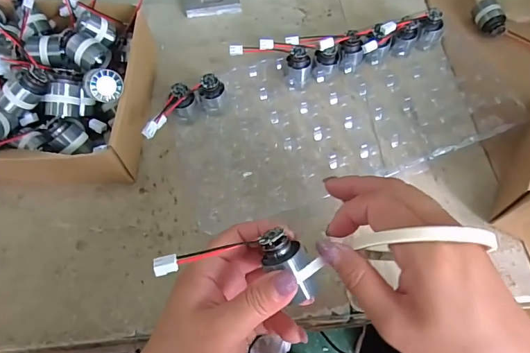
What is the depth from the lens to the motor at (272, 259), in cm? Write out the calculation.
Edge pixels: (152, 260), (313, 291)
Physical size parallel to the image plane ≈ 10.0 cm
Size in pixels = √((313 − 152)² + (291 − 260)²) = 164 px
Focal length ≈ 390 px
Depth = focal length × physical size ÷ size in pixels = 390 × 10.0 ÷ 164 = 23.8 cm
